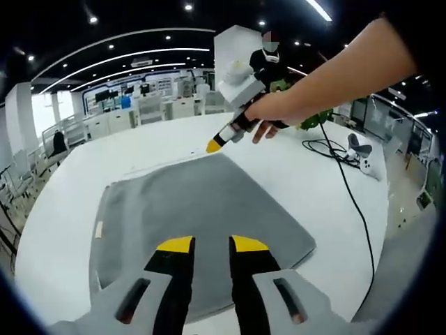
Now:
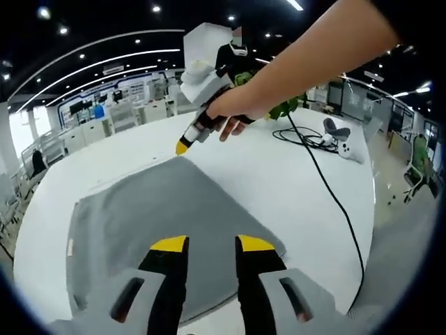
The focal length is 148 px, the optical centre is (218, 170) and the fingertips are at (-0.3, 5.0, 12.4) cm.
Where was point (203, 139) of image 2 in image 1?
[237, 140]
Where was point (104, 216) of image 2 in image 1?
[142, 202]
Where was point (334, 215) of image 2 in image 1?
[354, 221]
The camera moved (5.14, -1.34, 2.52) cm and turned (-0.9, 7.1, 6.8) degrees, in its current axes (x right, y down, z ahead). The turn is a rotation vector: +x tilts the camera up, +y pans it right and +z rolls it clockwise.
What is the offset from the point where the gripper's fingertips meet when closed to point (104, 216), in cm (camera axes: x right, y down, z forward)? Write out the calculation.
Match in image 1: (142, 202)
Lens distortion: too large to triangulate
Depth: about 23.3 cm
Right of the camera: about -24.2 cm
Down from the camera: about 9.9 cm
Offset = (right, down, depth) - fingertips = (-24.2, 9.9, 23.3) - (-0.3, 5.0, 12.4) = (-23.9, 4.9, 10.9) cm
Between the fingers? no
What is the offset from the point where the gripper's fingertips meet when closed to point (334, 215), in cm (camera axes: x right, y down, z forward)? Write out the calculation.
Match in image 1: (354, 221)
Lens distortion: too large to triangulate
Depth: about 22.0 cm
Right of the camera: about 23.2 cm
Down from the camera: about 9.1 cm
Offset = (right, down, depth) - fingertips = (23.2, 9.1, 22.0) - (-0.3, 5.0, 12.4) = (23.5, 4.1, 9.6) cm
Between the fingers? no
